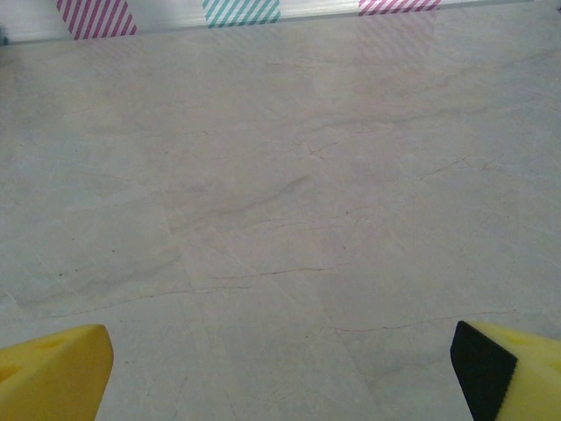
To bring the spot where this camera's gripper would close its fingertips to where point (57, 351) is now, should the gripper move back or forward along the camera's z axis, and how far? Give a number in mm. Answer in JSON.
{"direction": "back", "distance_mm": 19}

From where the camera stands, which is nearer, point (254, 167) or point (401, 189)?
point (401, 189)

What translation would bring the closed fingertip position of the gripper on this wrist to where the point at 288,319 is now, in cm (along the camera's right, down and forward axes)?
(0.5, 1.8, 7.5)

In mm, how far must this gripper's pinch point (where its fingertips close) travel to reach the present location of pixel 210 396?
79

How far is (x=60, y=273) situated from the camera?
0.657 ft

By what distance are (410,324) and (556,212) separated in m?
0.111

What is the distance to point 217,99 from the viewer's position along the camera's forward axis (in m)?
0.299

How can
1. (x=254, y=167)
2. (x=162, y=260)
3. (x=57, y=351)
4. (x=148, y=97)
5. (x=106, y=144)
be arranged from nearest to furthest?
(x=57, y=351), (x=162, y=260), (x=254, y=167), (x=106, y=144), (x=148, y=97)

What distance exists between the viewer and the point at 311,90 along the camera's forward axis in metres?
0.292

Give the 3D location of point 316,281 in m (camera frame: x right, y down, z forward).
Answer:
(0.021, 0.036, 0.180)

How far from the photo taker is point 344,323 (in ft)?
0.539

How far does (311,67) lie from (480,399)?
295 millimetres

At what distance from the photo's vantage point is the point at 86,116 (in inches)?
12.01

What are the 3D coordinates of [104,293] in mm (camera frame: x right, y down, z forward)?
(-94, 45, 188)

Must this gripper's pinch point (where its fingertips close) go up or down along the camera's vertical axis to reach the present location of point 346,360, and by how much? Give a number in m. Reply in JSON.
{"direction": "down", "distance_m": 0.032}

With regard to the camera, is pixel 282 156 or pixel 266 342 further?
pixel 282 156

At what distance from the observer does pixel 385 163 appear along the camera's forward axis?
0.749ft

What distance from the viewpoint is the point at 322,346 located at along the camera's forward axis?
0.519 feet

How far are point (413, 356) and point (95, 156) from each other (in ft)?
0.841

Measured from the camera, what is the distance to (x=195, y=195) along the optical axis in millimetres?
229

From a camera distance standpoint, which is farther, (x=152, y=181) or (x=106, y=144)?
(x=106, y=144)

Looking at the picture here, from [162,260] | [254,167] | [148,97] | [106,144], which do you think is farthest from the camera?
[148,97]

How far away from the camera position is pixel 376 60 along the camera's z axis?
31.2cm

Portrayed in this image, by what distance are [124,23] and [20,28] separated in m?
0.135

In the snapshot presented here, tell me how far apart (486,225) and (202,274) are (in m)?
0.159

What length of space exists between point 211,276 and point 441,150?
0.171 metres

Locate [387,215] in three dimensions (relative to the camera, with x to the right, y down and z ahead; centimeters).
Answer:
(6.5, 0.2, 20.1)
